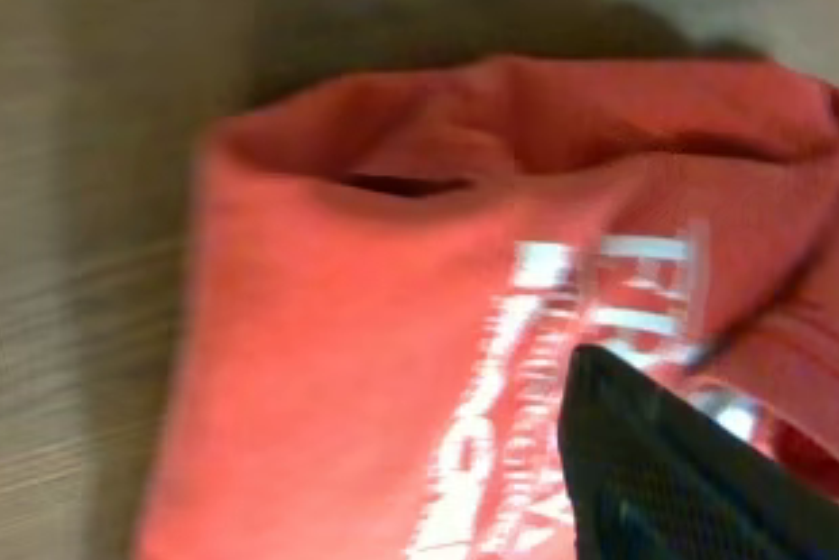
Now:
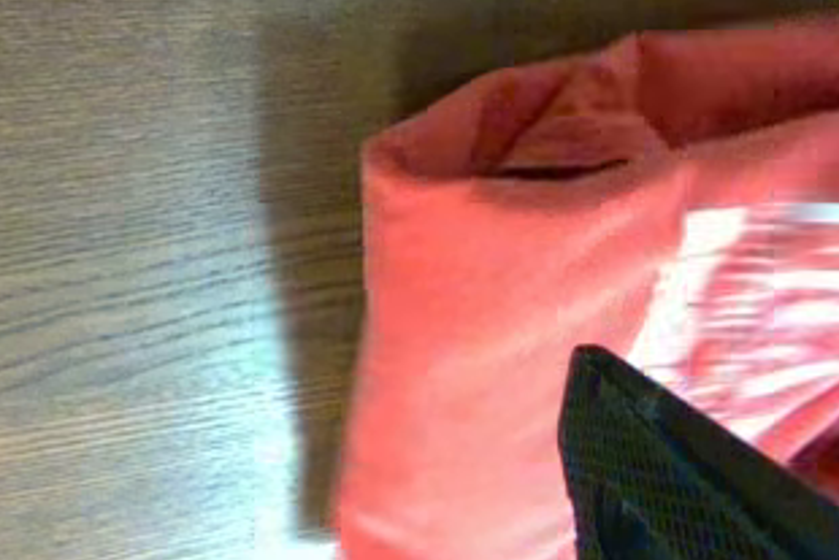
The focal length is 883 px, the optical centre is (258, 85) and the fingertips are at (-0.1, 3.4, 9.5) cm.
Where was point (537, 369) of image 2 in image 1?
[365, 392]
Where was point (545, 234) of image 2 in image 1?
[382, 248]
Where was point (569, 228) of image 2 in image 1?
[407, 245]
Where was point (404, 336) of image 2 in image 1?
[229, 341]
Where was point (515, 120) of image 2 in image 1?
[368, 126]
